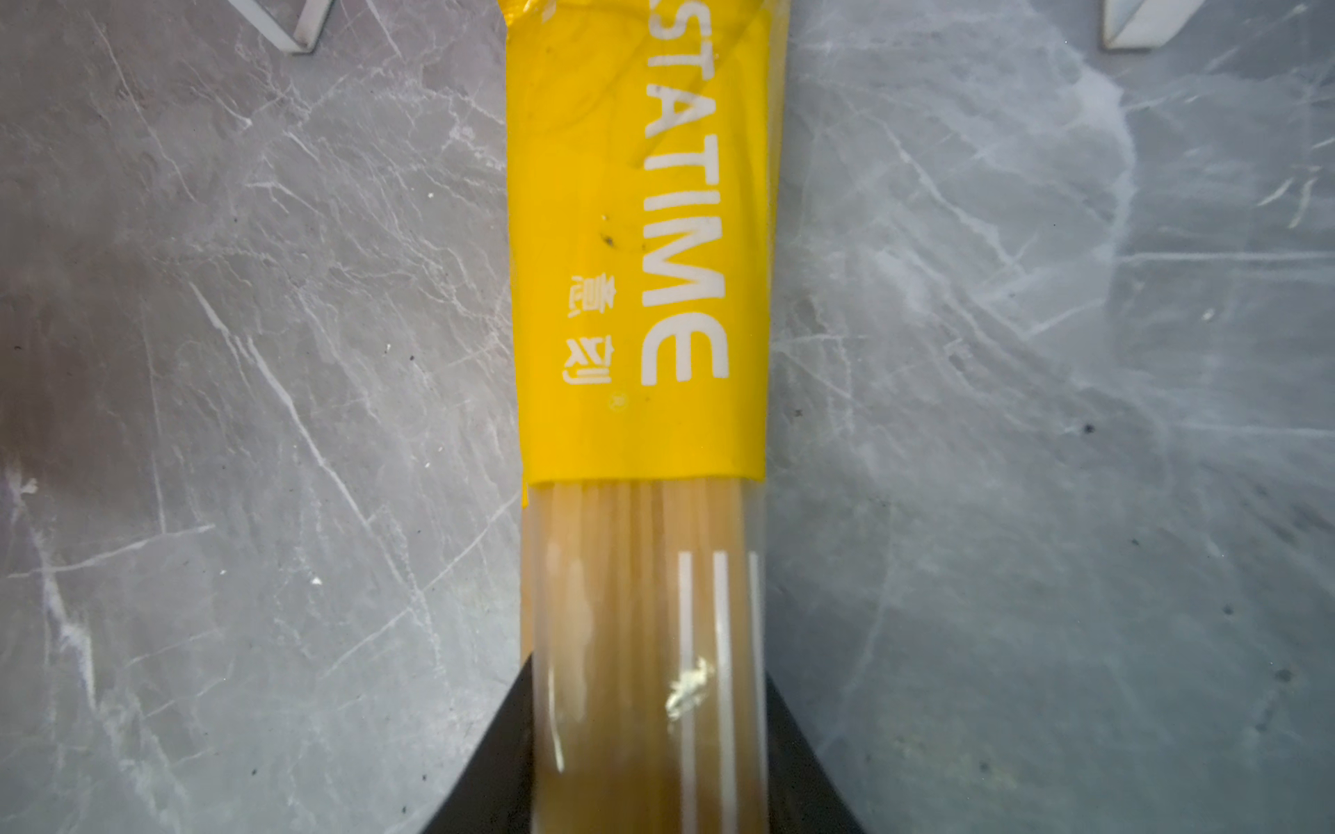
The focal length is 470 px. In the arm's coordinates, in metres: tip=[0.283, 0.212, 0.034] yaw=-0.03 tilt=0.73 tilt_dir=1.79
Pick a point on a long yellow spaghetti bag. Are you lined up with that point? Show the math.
Long yellow spaghetti bag: pixel (642, 85)
Where the gripper would land if lowered vertically: (676, 647)
Gap right in the picture ≈ 0.003 m
Gap up in the picture ≈ 0.109 m
Picture right, in the arm's axes = (cos(yaw), sin(yaw)) = (cos(-0.03), sin(-0.03)) = (1.000, -0.030)
Picture up, in the arm's axes = (-sin(yaw), cos(yaw)) = (0.030, 1.000)
Move = gap right * picture right + gap up * picture up = 0.003 * (1.000, -0.030) + 0.109 * (0.030, 1.000) = (0.006, 0.109) m
Target = tip + move = (0.283, 0.212) + (0.006, 0.109) = (0.289, 0.321) m
Distance to move = sqrt(0.006^2 + 0.109^2) = 0.109 m
Lined up (within 0.02 m)? 0.109 >= 0.02, so no
